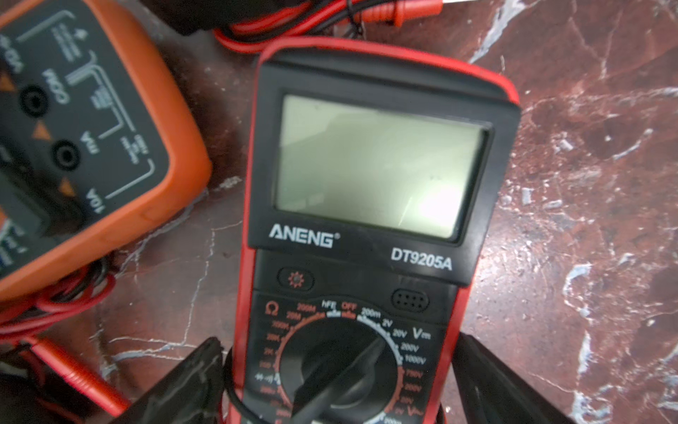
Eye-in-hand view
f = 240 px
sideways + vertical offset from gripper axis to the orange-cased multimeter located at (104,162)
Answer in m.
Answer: Left 0.080 meters and up 0.065 meters
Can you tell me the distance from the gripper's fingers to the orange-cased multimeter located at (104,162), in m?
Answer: 0.105 meters
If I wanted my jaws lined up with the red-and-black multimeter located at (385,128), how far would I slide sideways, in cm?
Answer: Right 1.4 centimeters
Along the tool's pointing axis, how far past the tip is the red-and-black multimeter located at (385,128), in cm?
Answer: 1.1 centimeters
